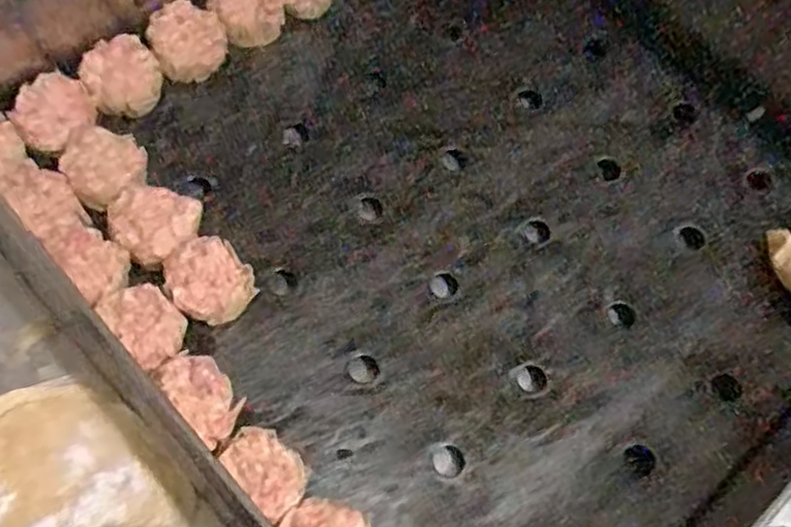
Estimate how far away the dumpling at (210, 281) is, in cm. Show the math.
Opposite edges: (180, 249), (240, 316)
Real size ≈ 4.5 cm
Apparent size = sqrt((240 - 180)^2 + (316 - 249)^2) = 90 px
Focal length ≈ 720 px
Distance = focal length * real size / apparent size = 720 * 4.5 / 90 = 36.0 cm
